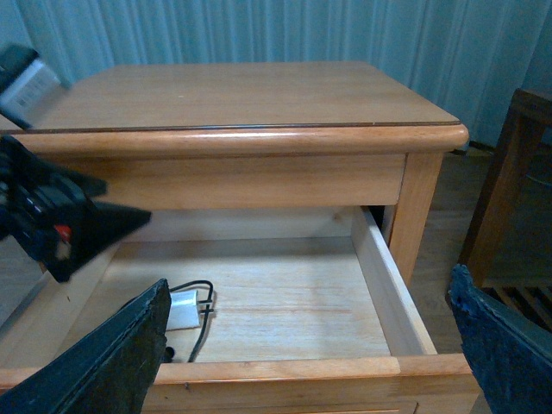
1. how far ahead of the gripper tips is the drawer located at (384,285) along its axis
0.194 metres
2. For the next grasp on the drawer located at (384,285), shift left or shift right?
right
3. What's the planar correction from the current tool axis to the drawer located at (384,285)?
0.103 metres to the right; 0.176 metres down
